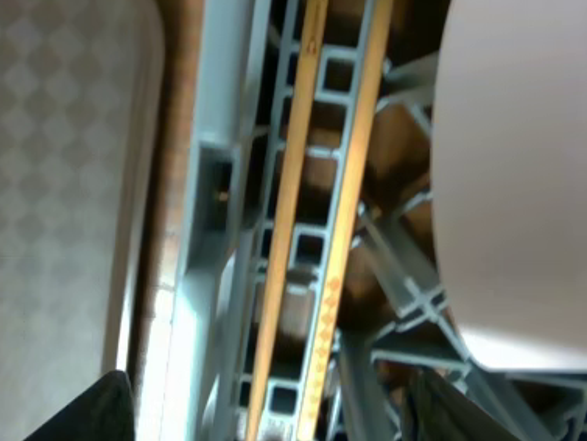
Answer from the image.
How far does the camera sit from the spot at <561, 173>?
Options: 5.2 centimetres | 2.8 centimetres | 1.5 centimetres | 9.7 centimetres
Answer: 9.7 centimetres
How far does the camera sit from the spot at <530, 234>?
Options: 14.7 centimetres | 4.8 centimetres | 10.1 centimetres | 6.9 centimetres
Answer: 10.1 centimetres
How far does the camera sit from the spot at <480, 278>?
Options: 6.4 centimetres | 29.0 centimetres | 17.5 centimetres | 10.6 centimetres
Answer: 10.6 centimetres
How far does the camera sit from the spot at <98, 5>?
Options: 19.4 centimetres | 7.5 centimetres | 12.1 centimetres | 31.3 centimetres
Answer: 19.4 centimetres
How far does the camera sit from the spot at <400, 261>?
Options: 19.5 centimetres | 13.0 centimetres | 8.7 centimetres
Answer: 19.5 centimetres
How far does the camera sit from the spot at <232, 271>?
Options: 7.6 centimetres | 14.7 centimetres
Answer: 14.7 centimetres
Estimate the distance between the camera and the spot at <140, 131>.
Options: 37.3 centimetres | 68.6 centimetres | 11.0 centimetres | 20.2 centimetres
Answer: 20.2 centimetres
